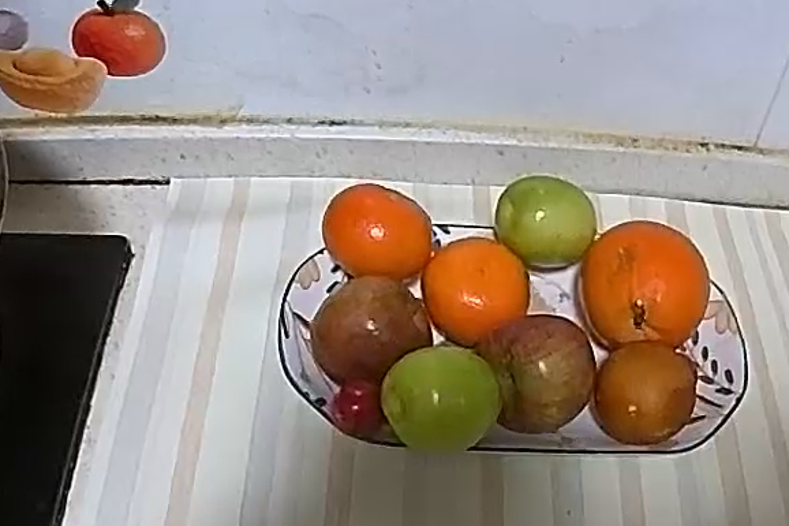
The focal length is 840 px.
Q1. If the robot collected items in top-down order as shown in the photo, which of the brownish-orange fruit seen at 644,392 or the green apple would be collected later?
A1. the brownish-orange fruit

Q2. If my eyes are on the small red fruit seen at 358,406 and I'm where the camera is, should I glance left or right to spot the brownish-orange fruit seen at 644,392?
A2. right

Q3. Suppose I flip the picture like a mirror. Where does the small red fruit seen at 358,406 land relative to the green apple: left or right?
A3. right

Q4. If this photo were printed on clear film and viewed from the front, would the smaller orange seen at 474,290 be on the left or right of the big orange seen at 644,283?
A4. left

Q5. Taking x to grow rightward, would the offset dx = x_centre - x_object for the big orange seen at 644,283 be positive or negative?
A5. negative

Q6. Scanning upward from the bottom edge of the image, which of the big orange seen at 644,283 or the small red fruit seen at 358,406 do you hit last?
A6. the big orange

